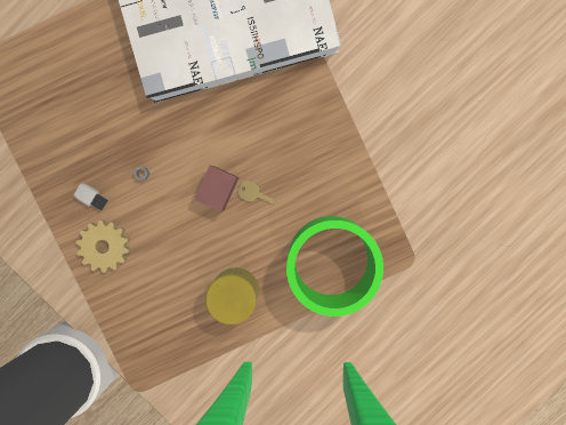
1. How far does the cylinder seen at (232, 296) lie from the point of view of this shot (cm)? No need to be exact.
41 centimetres
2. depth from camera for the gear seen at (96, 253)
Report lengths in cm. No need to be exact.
44 centimetres
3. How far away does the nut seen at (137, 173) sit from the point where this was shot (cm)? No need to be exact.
44 centimetres
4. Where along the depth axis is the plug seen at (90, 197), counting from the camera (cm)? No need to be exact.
44 centimetres
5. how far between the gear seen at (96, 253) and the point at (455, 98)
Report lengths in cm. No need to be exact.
40 centimetres
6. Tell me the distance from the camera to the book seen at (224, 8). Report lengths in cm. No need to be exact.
41 centimetres
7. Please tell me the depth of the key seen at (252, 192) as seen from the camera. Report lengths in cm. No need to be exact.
44 centimetres
